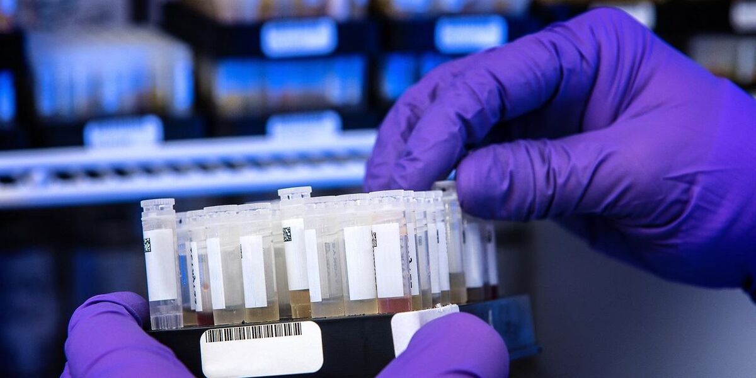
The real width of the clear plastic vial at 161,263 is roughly 0.9 cm.
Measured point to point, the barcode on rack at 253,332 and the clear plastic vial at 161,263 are 3.8 cm apart.
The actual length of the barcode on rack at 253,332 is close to 2.6 cm.
